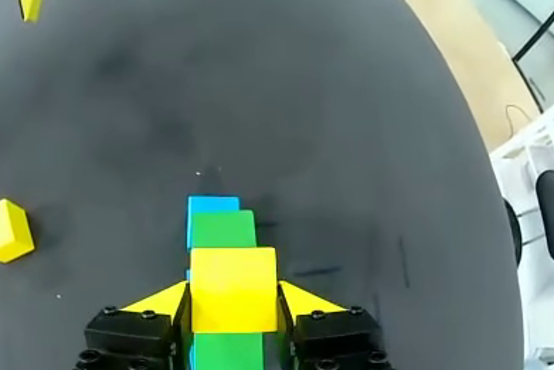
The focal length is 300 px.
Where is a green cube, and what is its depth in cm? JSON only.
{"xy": [224, 228], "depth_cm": 13.5}
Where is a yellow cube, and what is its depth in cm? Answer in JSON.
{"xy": [3, 233], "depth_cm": 14.0}
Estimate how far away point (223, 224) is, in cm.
13.6
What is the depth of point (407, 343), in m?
0.18
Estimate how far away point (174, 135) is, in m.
0.22
